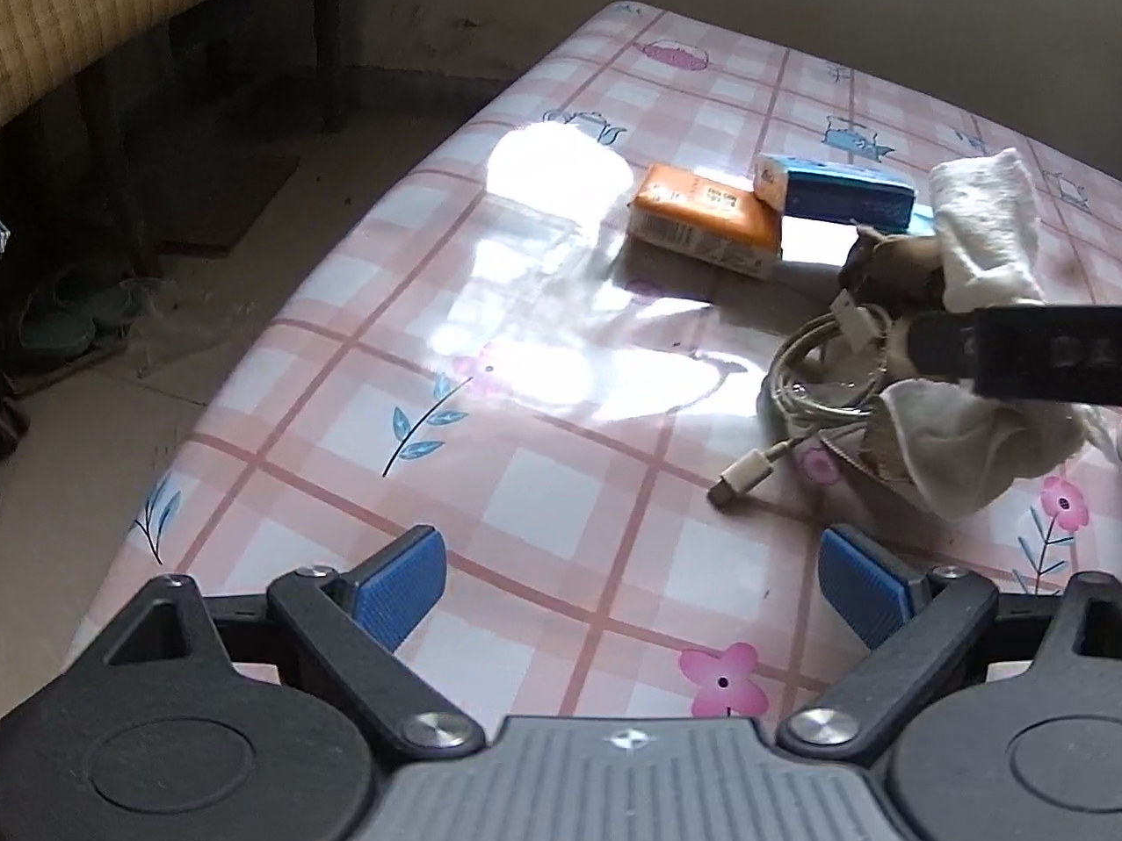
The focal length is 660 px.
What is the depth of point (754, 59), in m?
0.525
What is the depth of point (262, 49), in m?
1.028
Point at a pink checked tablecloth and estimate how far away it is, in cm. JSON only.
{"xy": [548, 488], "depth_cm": 22.0}
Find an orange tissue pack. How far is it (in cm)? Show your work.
Location: (708, 217)
Endpoints: (633, 196), (780, 243)
Span in the image = √((780 - 633)² + (243 - 196)²) = 154 px
Actual span ≈ 7.3 cm
Distance = focal length × actual span / span in the image = 660 × 7.3 / 154 = 31.3 cm
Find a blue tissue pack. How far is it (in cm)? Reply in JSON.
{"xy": [839, 193], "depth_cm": 29.2}
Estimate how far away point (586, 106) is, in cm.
40.6
